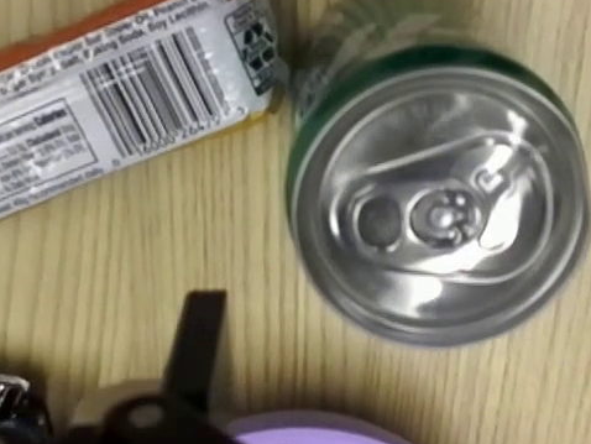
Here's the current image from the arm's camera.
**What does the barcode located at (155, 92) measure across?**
0.03m

